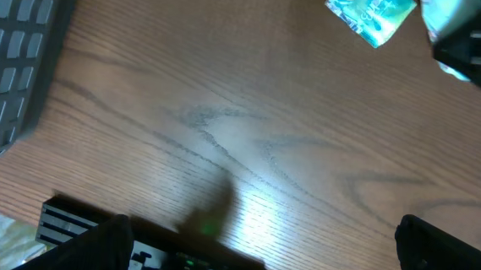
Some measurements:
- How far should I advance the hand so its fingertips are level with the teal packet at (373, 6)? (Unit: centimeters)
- Around 22.6 centimeters
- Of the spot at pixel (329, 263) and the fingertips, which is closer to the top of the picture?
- The fingertips
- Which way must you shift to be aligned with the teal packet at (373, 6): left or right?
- Right
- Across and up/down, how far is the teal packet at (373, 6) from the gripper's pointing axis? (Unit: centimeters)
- 11.1 centimeters to the right / 6.8 centimeters up
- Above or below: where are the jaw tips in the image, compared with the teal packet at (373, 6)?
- Below
